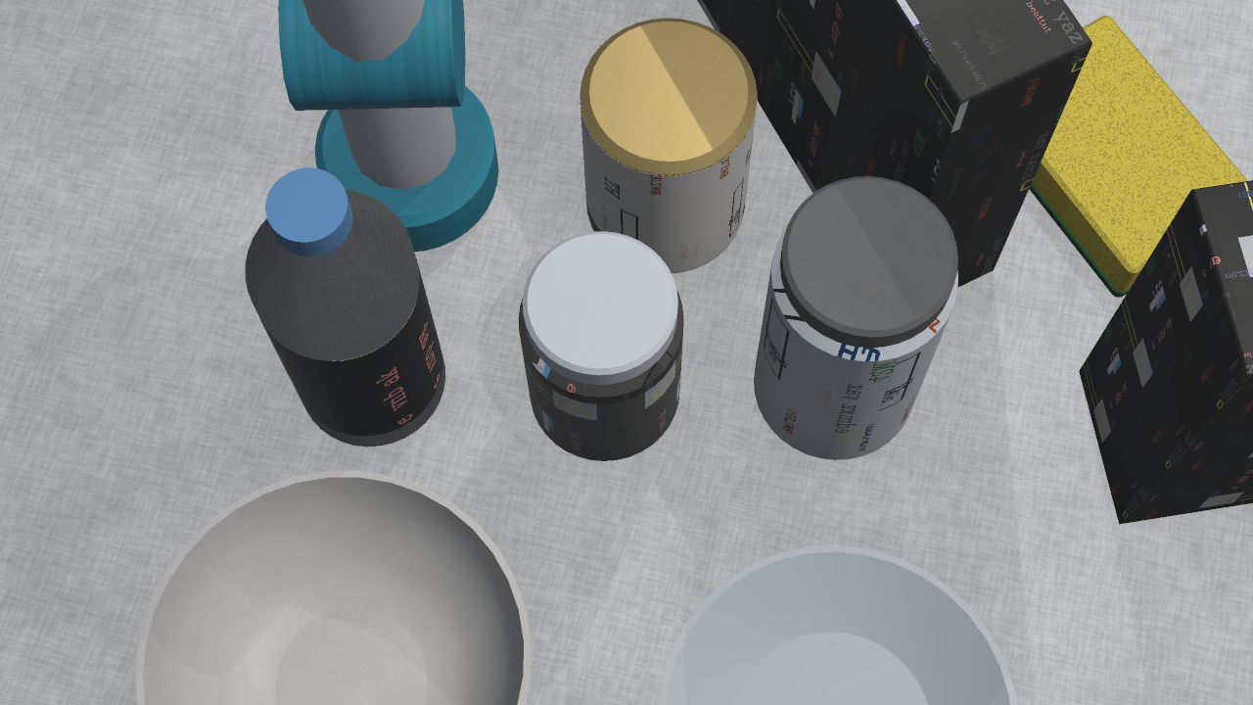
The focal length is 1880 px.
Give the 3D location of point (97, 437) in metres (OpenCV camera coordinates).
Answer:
(-0.238, 0.038, 0.845)

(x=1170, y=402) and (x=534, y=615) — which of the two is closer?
(x=1170, y=402)

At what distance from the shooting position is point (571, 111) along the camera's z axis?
90.3 centimetres

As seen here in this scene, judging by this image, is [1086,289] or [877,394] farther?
[1086,289]

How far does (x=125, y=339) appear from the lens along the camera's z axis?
0.862 m

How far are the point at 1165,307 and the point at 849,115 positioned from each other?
0.506ft

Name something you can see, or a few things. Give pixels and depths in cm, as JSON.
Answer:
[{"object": "bottle", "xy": [346, 309], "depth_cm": 71.6}]

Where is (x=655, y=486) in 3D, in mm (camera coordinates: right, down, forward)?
(13, 59, 835)

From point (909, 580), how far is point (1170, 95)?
10.31 inches

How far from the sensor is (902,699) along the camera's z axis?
0.796m

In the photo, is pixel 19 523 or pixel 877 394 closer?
pixel 877 394

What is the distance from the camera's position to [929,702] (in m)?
0.795

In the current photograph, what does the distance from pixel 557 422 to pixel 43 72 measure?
0.321 metres

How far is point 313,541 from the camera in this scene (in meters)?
0.806

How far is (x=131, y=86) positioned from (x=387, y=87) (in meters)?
0.215

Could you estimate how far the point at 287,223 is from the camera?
68.3 cm

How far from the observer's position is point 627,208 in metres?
0.811

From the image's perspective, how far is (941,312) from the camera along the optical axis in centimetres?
72.2
